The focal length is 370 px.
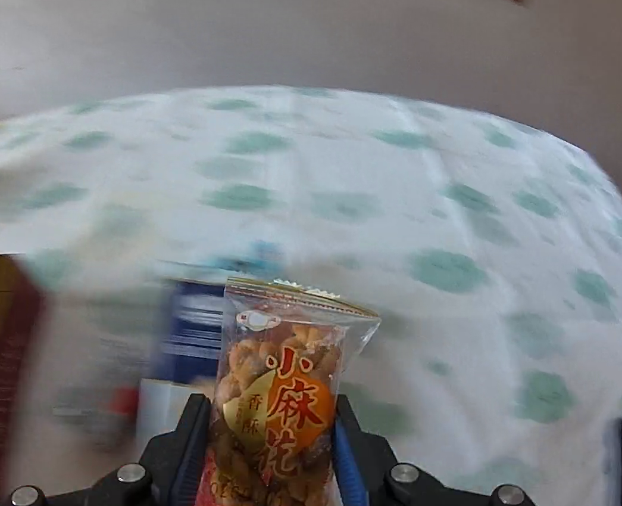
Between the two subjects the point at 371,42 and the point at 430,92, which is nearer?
the point at 371,42

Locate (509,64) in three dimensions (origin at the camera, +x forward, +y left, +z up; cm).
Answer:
(101.4, -70.0, 67.4)

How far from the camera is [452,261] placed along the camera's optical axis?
0.971ft

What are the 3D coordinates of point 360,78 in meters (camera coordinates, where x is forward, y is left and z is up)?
(1.102, -0.175, 0.575)

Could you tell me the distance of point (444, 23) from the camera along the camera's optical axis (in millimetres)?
946

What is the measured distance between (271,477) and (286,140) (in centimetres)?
36.7

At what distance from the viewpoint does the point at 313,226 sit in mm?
308

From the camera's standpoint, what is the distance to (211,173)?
1.151 ft

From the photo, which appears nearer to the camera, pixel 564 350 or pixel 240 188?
pixel 564 350

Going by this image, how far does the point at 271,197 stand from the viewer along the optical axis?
12.98 inches

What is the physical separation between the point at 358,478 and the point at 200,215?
0.895ft

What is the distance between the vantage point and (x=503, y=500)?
60 mm

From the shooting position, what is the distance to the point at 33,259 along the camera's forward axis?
0.263 meters

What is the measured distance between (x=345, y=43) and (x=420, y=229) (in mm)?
947

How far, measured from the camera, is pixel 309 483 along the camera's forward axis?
0.091 m

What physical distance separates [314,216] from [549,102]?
1323 millimetres

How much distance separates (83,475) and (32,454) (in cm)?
4.3

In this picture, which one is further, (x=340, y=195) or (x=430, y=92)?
(x=430, y=92)

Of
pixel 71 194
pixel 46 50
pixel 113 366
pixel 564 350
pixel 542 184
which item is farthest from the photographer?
pixel 46 50

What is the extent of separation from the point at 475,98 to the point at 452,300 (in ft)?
3.760

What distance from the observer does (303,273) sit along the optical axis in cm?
27.1

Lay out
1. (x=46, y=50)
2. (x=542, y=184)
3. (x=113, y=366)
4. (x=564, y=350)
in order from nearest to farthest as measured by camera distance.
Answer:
(x=113, y=366), (x=564, y=350), (x=542, y=184), (x=46, y=50)

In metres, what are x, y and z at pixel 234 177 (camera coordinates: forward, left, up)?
(0.348, 0.073, 0.075)
